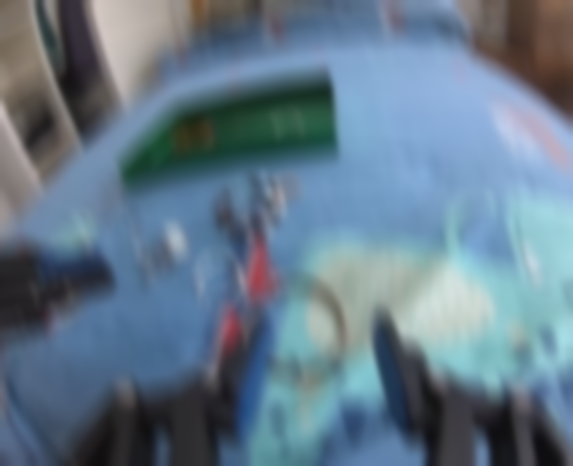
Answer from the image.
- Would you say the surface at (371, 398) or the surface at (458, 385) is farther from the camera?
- Comparing the surface at (371, 398) with the surface at (458, 385), the object at greater depth is the surface at (371, 398).
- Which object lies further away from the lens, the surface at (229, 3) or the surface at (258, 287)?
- Between the surface at (229, 3) and the surface at (258, 287), the one lying at greater depth is the surface at (229, 3).
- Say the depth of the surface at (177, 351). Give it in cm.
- From the viewpoint of this photo, the surface at (177, 351) is 18.5 cm away.
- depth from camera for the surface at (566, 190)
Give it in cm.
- The distance between the lens and the surface at (566, 190) is 19.2 cm.
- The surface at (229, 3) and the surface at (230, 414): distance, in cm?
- From the surface at (229, 3) to the surface at (230, 414) it is 164.3 cm.
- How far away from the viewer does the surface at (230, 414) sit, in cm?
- The distance between the lens and the surface at (230, 414) is 6.5 cm.
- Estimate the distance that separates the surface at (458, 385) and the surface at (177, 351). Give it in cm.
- Between the surface at (458, 385) and the surface at (177, 351), the distance is 18.1 cm.
